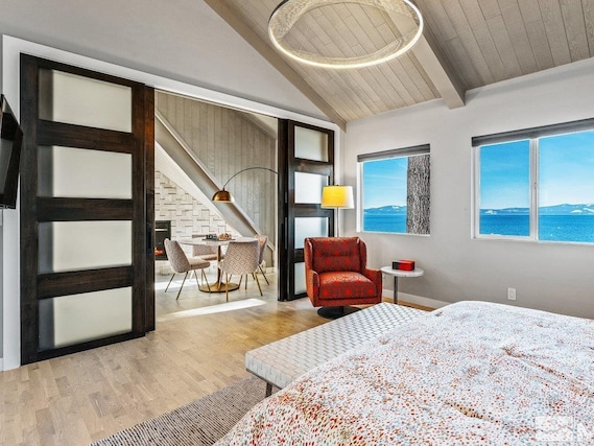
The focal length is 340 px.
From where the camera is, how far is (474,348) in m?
1.42

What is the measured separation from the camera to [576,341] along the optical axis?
59.1 inches

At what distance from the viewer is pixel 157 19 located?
3454mm

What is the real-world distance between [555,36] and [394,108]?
1853 mm

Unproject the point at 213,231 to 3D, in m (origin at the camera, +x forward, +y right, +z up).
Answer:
(6.84, -1.65, -0.17)

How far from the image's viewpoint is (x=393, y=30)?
3.39 m

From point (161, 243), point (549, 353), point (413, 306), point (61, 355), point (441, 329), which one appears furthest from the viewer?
point (161, 243)

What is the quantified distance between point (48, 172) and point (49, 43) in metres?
1.06

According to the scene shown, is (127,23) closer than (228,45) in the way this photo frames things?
Yes

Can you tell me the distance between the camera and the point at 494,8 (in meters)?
2.86

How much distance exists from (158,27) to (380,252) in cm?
370

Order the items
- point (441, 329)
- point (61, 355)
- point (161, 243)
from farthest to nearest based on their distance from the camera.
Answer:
point (161, 243) → point (61, 355) → point (441, 329)

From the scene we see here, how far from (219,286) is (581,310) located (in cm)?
435

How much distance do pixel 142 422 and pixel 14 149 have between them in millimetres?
1705

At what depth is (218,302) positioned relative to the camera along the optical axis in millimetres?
4513

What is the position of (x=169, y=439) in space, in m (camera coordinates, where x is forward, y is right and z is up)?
(1.79, -0.66, -1.12)

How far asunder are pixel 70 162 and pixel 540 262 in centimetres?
444

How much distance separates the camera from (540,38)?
297cm

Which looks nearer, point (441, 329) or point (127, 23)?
point (441, 329)

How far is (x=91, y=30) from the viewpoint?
3.06 m

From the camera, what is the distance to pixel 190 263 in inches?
195

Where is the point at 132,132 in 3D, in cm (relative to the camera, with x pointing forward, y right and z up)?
(320, -152, 84)

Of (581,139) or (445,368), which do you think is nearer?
(445,368)
